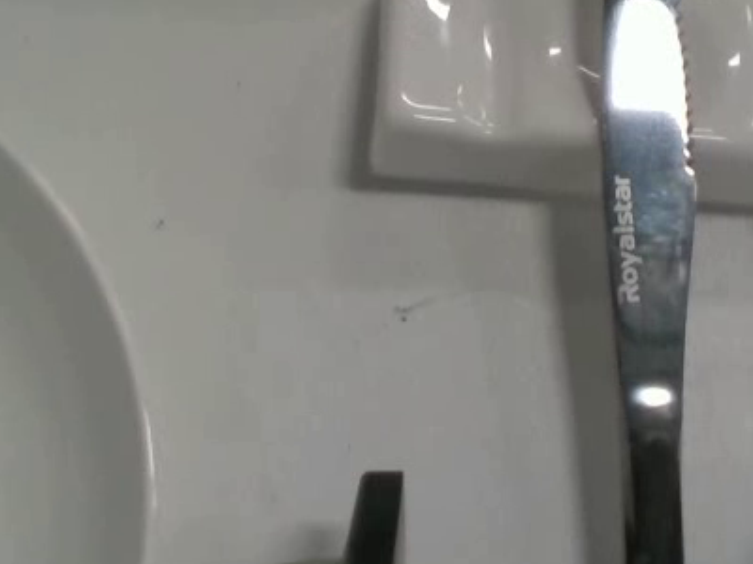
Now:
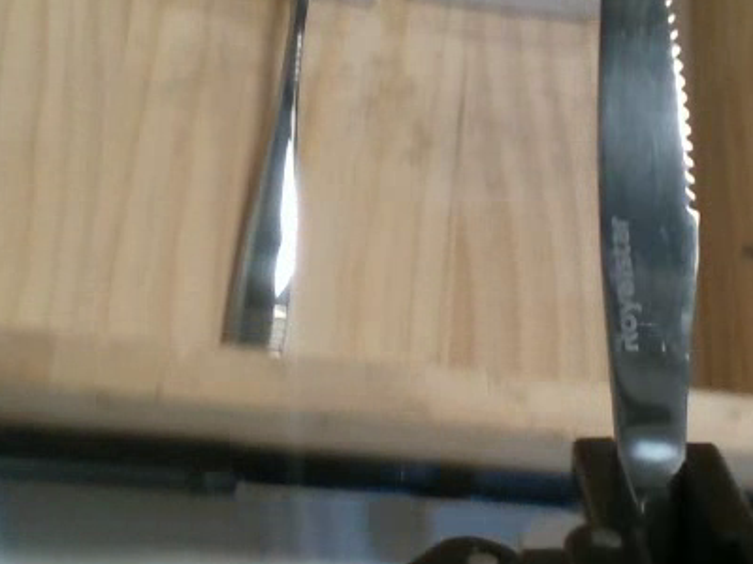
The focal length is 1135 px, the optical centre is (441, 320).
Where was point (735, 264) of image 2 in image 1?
out of view
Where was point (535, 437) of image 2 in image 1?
out of view
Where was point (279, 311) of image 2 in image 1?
out of view
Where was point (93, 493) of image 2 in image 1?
out of view
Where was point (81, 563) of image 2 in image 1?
out of view
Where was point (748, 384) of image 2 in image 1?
out of view
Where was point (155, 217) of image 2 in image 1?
out of view
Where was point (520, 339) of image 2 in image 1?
out of view
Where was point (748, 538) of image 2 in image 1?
on the gripper
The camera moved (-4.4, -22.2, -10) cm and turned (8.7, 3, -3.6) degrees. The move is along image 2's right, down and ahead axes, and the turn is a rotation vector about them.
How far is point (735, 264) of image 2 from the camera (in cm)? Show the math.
Match in image 1: out of view, so can't triangulate
Depth by eye ≈ 40.6 cm
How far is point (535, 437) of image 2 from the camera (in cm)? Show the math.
Match in image 1: out of view, so can't triangulate
Depth by eye ≈ 29.5 cm
